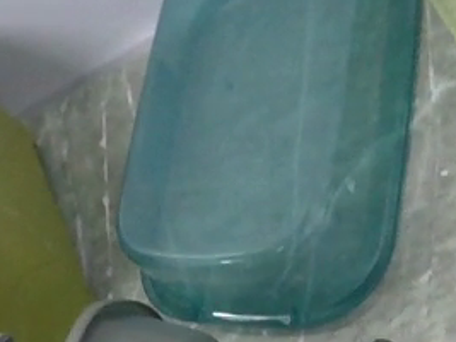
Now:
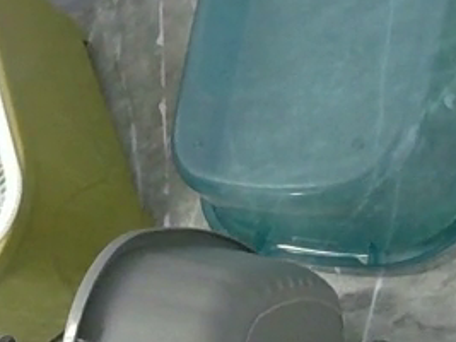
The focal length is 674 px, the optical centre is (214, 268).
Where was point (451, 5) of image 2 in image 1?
[348, 111]
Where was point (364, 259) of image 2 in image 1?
[287, 320]
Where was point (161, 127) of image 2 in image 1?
[104, 217]
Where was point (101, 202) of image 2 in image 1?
[51, 280]
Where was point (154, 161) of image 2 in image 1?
[98, 247]
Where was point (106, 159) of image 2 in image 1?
[55, 244]
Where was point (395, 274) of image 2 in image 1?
[313, 332]
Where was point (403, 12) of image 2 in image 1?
[310, 117]
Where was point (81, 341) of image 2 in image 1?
moved
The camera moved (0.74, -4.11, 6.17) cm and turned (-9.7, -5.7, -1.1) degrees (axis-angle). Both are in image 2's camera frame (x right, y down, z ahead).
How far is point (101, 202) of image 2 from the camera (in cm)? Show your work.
Same point in image 1: (51, 280)
Lens distortion: small
With the camera's turn undone = (51, 280) rotated by (9.7, 5.7, 1.1) degrees = (120, 163)
Parallax in y = 163 - 202 = -39 px
Pixels from centre = 163 - 268 = -105 px
Depth = (focal length * move down - pixels from centre * move ahead) / parallax = (674 * (-4.11) - (-105) * 6.17) / (-39) = (-2770.14 - (-647.85)) / (-39) = -2122.29 / (-39) = 54.4 cm
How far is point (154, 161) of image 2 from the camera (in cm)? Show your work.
Same point in image 1: (98, 247)
Lens distortion: small
With the camera's turn undone = (98, 247) rotated by (9.7, 5.7, 1.1) degrees = (166, 130)
Parallax in y = 130 - 161 = -31 px
Pixels from centre = 130 - 268 = -138 px
Depth = (focal length * move down - pixels from centre * move ahead) / parallax = (674 * (-4.11) - (-138) * 6.17) / (-31) = (-2770.14 - (-851.46)) / (-31) = -1918.68 / (-31) = 61.9 cm
